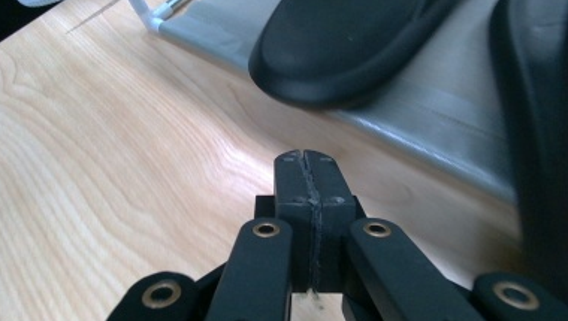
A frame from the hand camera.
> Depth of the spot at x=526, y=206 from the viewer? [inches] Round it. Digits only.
5
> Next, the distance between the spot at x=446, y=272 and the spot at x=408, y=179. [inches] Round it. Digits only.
2
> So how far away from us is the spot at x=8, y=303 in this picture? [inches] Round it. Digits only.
7
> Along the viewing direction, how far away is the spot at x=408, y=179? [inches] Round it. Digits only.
6
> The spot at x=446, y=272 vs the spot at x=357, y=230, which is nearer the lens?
spot at x=357, y=230
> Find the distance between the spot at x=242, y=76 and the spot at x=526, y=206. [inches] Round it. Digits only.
7
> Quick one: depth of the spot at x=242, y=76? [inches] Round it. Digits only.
9
